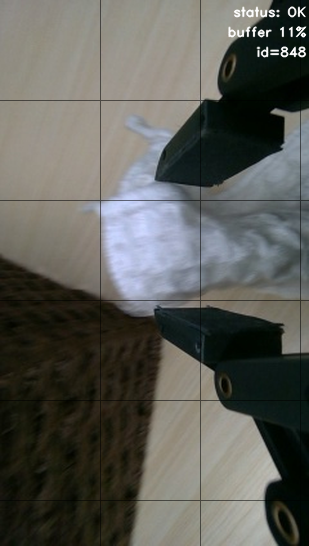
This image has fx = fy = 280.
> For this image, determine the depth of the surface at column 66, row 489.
Roughly 12.0 centimetres from the viewpoint.
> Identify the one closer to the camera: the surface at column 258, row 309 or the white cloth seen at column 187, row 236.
The white cloth seen at column 187, row 236 is closest.
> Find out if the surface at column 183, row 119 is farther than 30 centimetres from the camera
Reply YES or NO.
NO
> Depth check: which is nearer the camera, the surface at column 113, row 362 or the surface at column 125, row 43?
The surface at column 113, row 362, it seems.
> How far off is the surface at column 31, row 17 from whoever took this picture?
The surface at column 31, row 17 sits about 26.6 centimetres away.
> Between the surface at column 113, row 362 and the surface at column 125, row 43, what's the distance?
Roughly 22.0 centimetres in a straight line.
